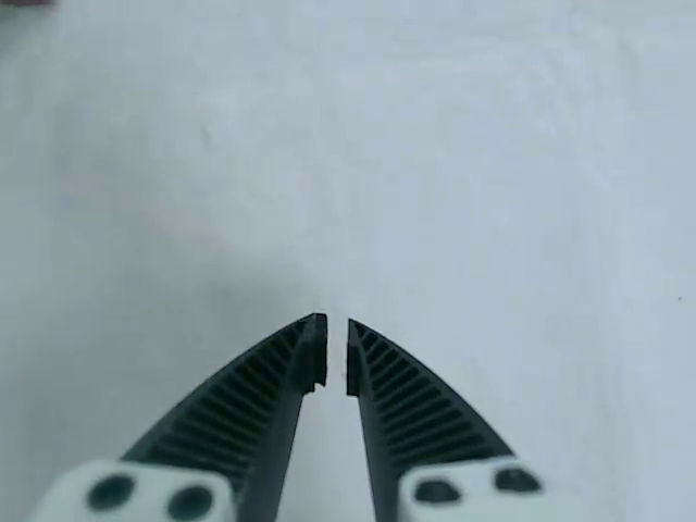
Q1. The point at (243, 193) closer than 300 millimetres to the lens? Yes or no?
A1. yes

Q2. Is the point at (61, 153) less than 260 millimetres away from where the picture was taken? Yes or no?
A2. yes

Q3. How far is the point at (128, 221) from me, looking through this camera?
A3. 182 millimetres

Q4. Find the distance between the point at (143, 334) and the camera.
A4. 178 millimetres

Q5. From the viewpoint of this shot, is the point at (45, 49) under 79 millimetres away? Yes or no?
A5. no

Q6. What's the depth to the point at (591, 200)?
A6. 169 millimetres

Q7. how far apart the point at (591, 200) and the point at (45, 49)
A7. 212 millimetres

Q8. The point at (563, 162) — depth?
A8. 171 millimetres

